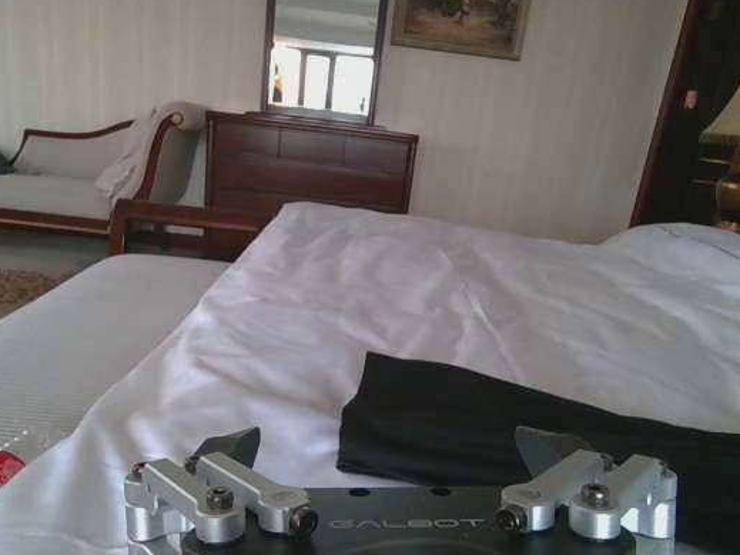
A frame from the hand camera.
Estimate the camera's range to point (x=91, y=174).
3.39 m
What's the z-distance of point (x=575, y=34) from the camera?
3.53 m
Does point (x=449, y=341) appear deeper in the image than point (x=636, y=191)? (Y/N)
N
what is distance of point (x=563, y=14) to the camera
3.50 m
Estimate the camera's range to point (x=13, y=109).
3.41 m
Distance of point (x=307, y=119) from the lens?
3.29 m
